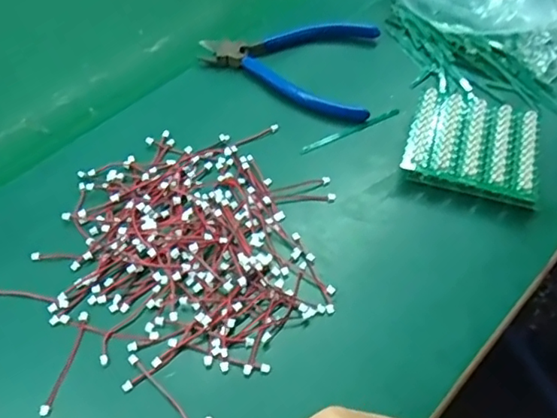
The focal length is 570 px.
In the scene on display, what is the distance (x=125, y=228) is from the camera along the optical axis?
355 millimetres

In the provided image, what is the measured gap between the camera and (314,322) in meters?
0.330

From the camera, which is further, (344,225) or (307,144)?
(307,144)

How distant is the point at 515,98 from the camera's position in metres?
0.450

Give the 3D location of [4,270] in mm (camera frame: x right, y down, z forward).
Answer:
(-166, 37, 342)

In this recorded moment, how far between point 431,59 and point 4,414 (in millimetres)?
394

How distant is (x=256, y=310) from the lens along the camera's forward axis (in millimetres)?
330

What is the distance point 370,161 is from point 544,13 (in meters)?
0.214

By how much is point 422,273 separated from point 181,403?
0.530 feet

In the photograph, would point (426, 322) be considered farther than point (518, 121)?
No

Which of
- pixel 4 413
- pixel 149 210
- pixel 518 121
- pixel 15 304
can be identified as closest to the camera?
pixel 4 413

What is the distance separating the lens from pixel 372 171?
397mm

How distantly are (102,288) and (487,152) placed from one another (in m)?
0.267

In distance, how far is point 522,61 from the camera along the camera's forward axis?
465 millimetres

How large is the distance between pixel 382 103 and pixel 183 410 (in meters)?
0.271

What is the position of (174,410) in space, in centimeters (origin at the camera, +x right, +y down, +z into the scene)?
(-5.4, 10.6, 29.7)

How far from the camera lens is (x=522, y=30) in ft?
1.562

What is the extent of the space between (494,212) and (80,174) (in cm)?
28.0

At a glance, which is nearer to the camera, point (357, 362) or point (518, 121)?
point (357, 362)

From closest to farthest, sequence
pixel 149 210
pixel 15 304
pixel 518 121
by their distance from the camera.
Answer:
1. pixel 15 304
2. pixel 149 210
3. pixel 518 121

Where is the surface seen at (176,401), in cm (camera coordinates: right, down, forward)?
(-5.4, 10.2, 30.0)

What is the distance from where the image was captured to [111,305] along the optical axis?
32.9cm

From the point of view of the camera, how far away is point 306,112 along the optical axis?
1.418 feet
